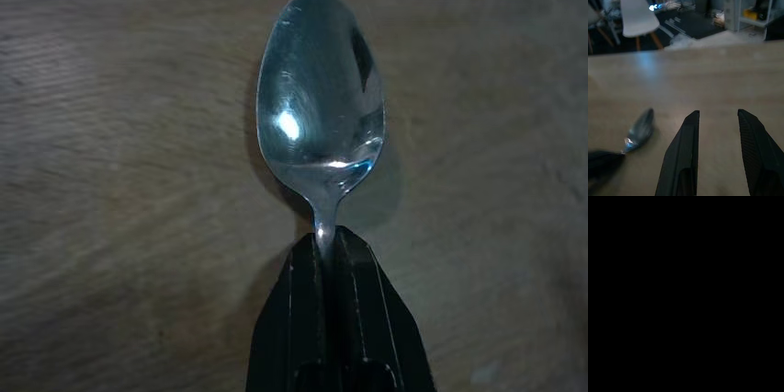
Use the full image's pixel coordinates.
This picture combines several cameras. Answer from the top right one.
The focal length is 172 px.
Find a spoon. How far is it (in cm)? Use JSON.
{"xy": [639, 126], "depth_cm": 23.1}
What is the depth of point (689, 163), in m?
0.066
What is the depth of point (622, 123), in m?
0.243
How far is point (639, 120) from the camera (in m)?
0.241
